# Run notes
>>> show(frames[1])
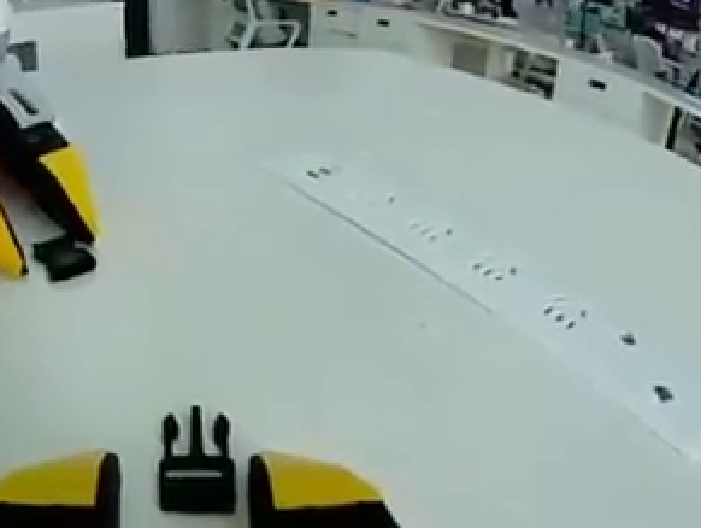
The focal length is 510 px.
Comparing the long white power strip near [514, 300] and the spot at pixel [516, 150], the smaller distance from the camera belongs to the long white power strip near [514, 300].
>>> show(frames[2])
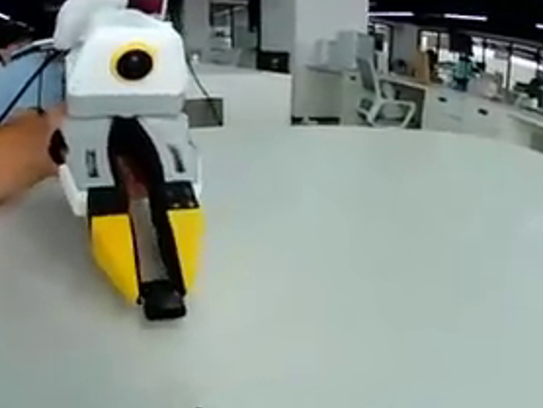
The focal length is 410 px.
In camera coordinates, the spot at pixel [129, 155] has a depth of 25cm.
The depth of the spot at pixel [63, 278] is 23cm.
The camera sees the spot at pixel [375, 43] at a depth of 380cm.
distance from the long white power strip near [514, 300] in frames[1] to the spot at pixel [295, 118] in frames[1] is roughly 26cm
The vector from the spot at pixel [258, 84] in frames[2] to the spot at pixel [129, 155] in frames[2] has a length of 192cm.
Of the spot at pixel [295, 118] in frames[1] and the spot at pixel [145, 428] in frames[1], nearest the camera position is the spot at pixel [145, 428] in frames[1].
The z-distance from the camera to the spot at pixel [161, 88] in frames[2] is 24cm.
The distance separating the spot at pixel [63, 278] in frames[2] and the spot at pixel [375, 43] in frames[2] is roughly 411cm.
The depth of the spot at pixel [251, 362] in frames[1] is 16cm.
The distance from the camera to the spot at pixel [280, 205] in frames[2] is 36cm.
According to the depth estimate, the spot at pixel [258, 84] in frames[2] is 208cm from the camera.
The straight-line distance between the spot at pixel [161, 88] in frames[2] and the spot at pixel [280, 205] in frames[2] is 16cm.
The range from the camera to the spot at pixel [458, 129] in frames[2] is 261cm.
